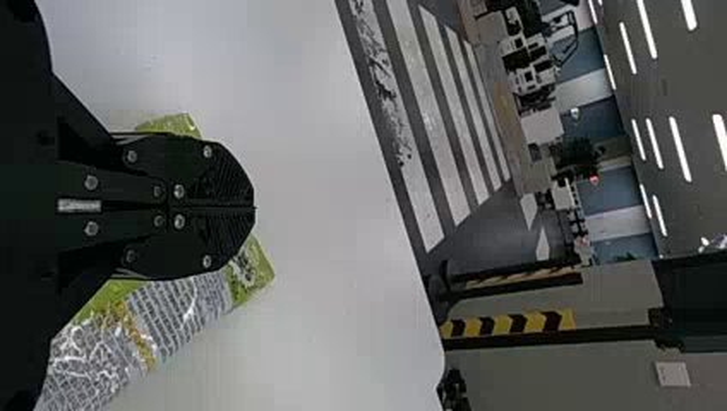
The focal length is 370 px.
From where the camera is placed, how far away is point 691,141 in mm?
6116

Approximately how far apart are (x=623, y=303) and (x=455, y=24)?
4.55m

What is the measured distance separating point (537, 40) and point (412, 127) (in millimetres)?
7793

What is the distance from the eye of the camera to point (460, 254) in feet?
10.35

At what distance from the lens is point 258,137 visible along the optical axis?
0.41 m

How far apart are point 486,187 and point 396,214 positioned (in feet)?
13.40

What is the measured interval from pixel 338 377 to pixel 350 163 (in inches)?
11.41

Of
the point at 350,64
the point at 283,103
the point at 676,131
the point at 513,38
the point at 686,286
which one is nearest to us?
the point at 283,103

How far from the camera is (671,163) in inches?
306.03

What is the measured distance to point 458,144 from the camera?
12.830 feet

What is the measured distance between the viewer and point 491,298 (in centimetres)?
260.9

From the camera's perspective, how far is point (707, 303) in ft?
3.99

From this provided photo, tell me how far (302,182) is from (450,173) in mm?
3095

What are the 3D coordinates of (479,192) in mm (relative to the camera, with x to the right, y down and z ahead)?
(1211, -124, 4110)

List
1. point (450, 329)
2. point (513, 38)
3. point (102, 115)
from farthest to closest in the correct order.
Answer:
point (513, 38), point (450, 329), point (102, 115)

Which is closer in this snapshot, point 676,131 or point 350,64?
point 350,64

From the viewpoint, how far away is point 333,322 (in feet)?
1.44

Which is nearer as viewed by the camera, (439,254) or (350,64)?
(350,64)

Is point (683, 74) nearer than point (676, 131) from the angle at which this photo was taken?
Yes

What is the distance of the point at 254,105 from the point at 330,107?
15.0cm

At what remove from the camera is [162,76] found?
1.087ft

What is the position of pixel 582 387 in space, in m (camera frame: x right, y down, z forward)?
(1.201, 1.042, 2.085)

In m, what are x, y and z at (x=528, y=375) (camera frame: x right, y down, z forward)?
(0.962, 1.040, 2.231)
